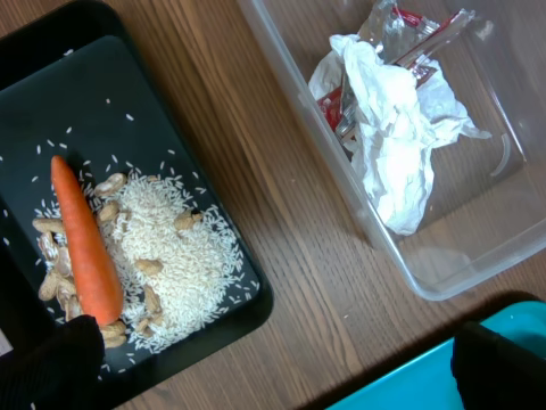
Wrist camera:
<question>Could you estimate how far the spot at pixel (516,23) is from the camera? In centimeters, please.</question>
<answer>28.2</answer>
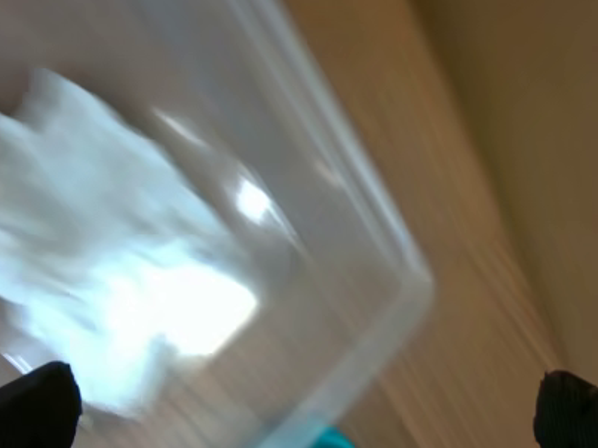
<question>Could you estimate how far the spot at pixel (128,134) is from the camera? In centimeters, please.</question>
<answer>25.8</answer>
